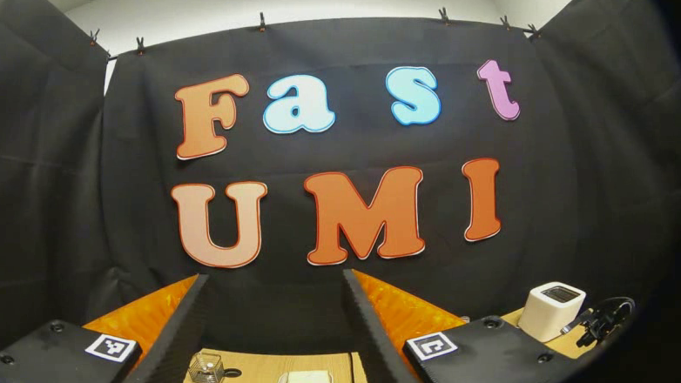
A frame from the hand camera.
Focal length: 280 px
Looking through the camera, the spot at pixel (362, 159) is about 0.839 metres away.
Looking through the camera, the spot at pixel (347, 36) is about 0.907 metres away.
The depth of the spot at pixel (90, 251) is 0.587 metres.
Along the camera's viewing axis, the spot at pixel (403, 234) is 0.810 metres out.
